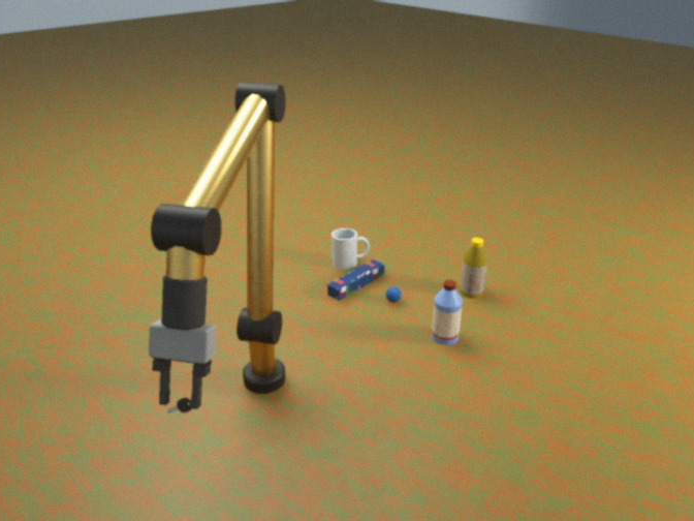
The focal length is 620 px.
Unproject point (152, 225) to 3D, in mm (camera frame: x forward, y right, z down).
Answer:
(902, -276, -49)

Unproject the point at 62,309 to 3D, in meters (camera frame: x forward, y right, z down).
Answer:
(1.666, -0.738, 0.127)

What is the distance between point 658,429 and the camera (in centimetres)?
126.5

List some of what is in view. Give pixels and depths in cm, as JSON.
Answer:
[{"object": "mug", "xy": [346, 248], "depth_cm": 180.0}, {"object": "bottle", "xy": [474, 270], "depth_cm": 165.4}, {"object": "box", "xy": [355, 279], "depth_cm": 172.1}]

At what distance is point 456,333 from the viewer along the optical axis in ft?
4.972

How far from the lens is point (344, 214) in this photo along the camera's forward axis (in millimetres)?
2162

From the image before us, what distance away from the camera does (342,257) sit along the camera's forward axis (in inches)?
71.49

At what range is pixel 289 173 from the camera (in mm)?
2488

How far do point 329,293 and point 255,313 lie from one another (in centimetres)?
43.0

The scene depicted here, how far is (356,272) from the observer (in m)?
1.755

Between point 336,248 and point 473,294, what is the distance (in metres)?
0.417

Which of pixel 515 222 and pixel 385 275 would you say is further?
pixel 515 222

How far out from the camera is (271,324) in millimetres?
1299

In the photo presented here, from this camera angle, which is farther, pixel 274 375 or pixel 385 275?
pixel 385 275

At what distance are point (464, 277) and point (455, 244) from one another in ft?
0.997

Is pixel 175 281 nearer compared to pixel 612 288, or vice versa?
pixel 175 281

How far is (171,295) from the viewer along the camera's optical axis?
36.07 inches

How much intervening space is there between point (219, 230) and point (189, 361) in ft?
0.657
